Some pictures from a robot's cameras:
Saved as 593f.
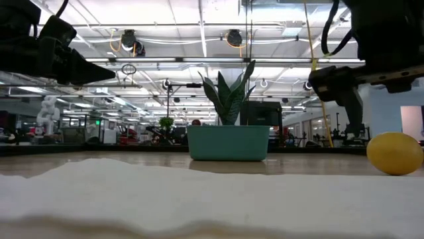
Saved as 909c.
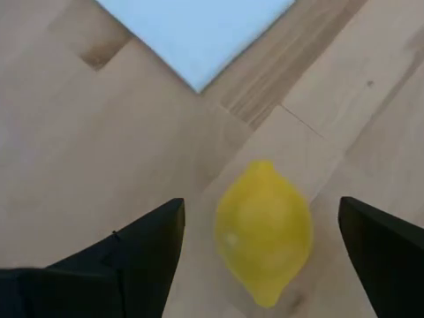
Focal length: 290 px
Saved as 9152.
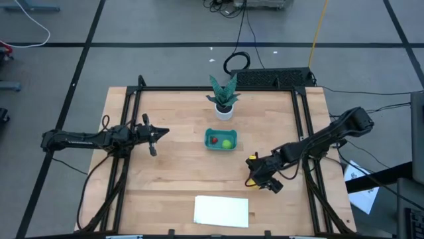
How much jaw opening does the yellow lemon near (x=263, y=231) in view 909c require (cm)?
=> 4.3 centimeters
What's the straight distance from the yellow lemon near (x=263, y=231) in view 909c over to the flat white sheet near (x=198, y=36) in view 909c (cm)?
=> 11.8 centimeters
